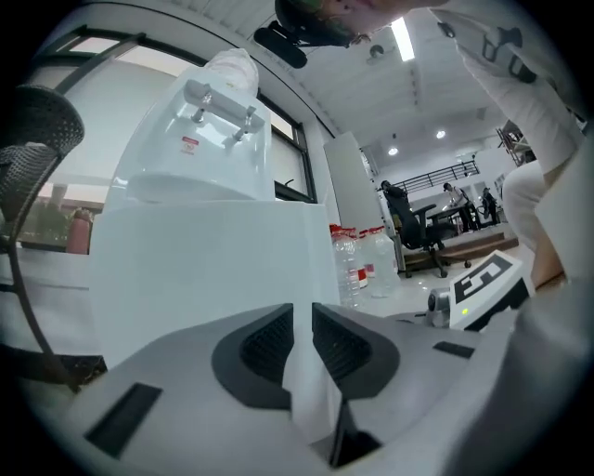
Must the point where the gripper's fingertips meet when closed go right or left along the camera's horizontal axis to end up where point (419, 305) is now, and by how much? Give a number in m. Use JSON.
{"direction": "right", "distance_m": 0.614}

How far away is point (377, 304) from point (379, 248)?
0.39 m

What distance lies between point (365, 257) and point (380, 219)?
52.2cm

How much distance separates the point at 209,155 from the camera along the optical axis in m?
0.23

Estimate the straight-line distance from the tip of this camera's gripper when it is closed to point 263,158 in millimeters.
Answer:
348

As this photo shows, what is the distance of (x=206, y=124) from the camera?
0.749 feet

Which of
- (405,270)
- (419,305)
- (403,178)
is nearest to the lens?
(419,305)

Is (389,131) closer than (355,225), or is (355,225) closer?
(355,225)

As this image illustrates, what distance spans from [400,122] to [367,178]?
7.964 feet

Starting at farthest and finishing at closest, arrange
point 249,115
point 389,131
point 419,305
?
point 389,131
point 419,305
point 249,115

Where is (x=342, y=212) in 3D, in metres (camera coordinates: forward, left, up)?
(1.504, -0.459, 0.276)

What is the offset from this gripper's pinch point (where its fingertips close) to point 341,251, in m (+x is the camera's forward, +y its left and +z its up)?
(0.655, -0.219, -0.026)

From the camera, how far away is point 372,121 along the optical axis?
220.8 centimetres

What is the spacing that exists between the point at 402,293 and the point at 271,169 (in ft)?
3.54

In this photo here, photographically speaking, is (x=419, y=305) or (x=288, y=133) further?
(x=288, y=133)

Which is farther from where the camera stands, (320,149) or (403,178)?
(403,178)

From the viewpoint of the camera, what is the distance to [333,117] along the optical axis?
2174 mm

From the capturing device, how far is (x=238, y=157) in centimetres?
28.6

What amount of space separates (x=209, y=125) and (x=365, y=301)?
105.6 centimetres

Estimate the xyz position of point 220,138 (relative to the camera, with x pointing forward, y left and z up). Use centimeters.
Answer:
(25.4, 18.2, 22.3)

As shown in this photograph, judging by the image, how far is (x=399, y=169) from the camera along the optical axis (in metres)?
6.14

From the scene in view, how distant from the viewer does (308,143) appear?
1879mm

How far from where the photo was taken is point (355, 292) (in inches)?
27.42

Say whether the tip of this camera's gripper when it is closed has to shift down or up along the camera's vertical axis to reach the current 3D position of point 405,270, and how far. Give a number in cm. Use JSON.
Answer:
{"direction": "down", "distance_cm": 30.9}

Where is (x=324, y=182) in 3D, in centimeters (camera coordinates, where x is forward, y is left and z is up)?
(166.3, -29.6, 68.0)

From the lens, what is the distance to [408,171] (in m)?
5.86

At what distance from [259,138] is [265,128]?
0.05 m
